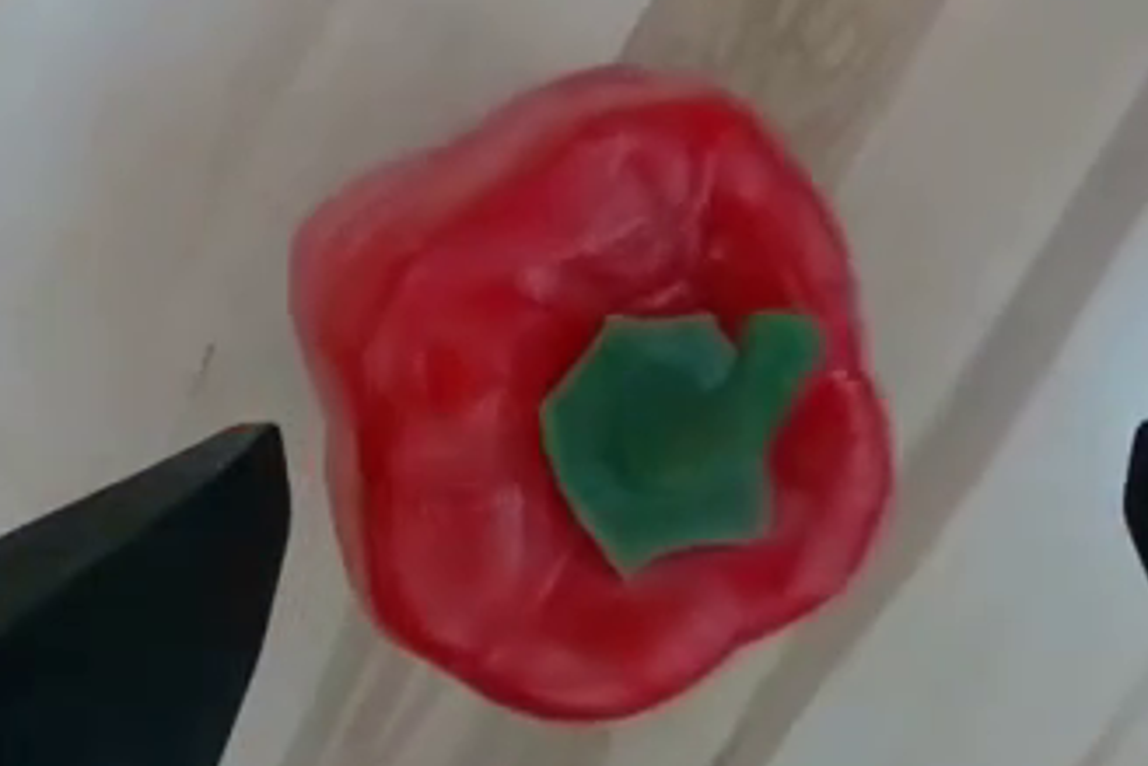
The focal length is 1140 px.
[INFO] the red pepper range from camera: 123 mm
